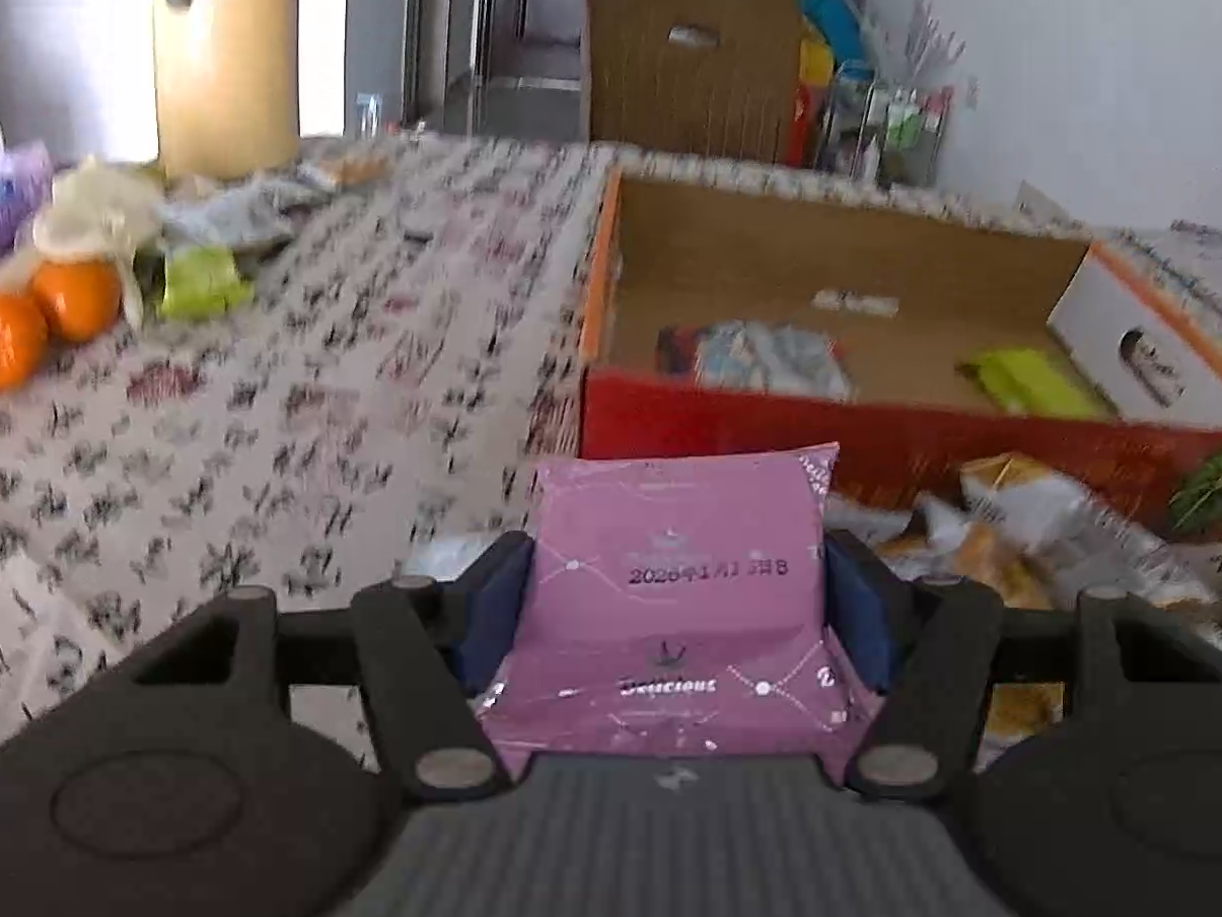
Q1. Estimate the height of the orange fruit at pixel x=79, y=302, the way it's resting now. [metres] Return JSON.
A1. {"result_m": 0.044}

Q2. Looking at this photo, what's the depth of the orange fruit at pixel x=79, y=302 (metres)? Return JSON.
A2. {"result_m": 0.312}

